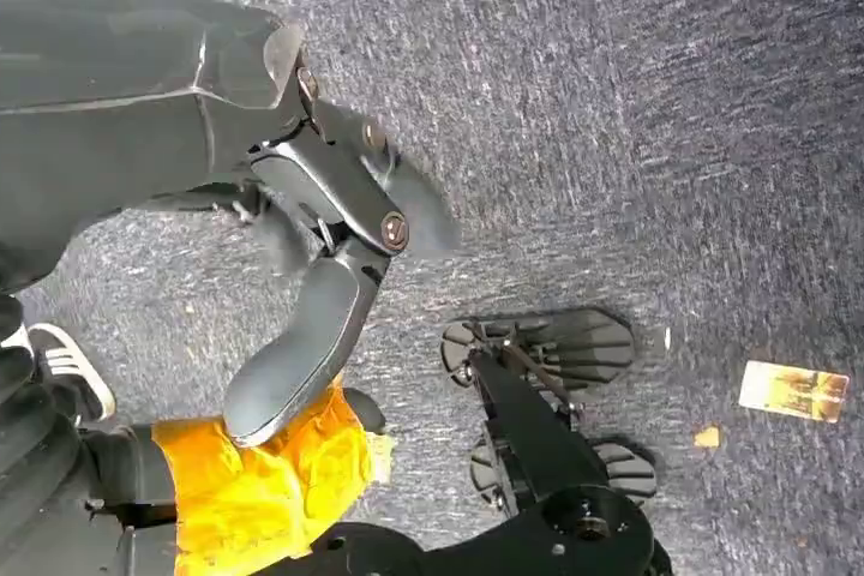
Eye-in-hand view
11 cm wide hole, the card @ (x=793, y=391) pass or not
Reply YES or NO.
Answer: YES
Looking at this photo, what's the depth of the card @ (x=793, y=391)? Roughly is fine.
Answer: 53 cm
